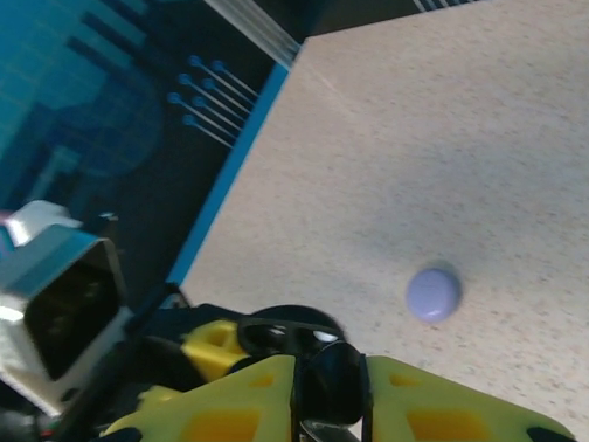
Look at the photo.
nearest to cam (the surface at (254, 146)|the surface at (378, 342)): surface at (378, 342)
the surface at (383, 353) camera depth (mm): 429
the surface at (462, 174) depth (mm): 450
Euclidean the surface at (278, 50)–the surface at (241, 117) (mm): 143
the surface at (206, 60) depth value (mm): 794
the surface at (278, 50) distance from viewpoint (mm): 847
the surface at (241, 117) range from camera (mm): 851
